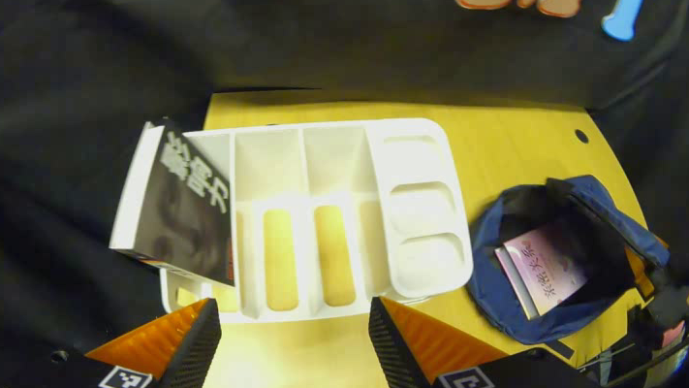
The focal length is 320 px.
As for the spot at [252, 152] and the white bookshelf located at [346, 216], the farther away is the white bookshelf located at [346, 216].
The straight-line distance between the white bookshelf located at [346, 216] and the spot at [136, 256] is 351 millimetres.
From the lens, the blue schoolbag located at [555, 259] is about 458 millimetres away.
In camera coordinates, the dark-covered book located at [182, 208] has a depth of 290 millimetres.
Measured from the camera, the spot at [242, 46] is 414 millimetres away.
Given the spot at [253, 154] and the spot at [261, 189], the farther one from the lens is the spot at [261, 189].
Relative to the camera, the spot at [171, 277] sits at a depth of 298 millimetres.
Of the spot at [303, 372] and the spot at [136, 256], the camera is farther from the spot at [303, 372].
